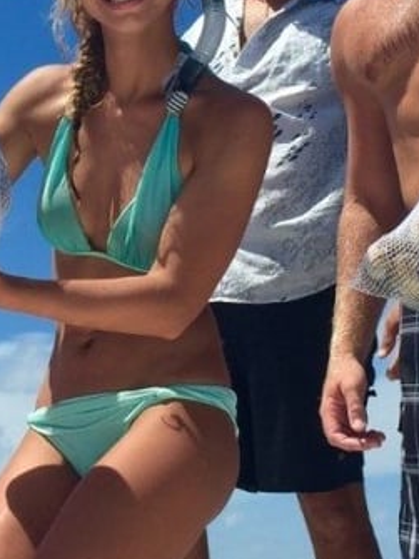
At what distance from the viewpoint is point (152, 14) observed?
12.5 ft

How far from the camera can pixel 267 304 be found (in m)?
4.75

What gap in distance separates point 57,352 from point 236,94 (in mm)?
836

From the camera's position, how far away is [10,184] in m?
3.59

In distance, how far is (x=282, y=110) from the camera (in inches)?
190

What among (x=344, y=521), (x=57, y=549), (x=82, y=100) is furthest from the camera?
(x=344, y=521)

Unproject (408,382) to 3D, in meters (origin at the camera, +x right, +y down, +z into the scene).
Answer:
(0.54, 0.28, 3.88)

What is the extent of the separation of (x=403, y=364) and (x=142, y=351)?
747 mm

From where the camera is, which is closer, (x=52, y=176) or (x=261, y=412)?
(x=52, y=176)

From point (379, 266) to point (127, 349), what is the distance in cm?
79

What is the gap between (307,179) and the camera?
188 inches

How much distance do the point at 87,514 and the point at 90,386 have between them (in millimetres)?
443

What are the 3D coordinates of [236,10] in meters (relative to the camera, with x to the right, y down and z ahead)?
(0.10, -0.98, 5.15)

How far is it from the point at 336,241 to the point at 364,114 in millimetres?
711

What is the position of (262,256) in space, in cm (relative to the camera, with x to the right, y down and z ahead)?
(18, -8, 477)

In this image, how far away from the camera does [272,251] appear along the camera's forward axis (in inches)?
187

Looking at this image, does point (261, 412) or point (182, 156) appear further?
point (261, 412)

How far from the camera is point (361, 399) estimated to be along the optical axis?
3.95m

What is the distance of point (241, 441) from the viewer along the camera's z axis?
15.7ft

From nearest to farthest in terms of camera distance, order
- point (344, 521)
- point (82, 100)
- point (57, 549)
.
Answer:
point (57, 549) → point (82, 100) → point (344, 521)

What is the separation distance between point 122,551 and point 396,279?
0.88m

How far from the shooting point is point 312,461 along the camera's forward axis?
185 inches

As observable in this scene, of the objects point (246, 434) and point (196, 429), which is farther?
point (246, 434)
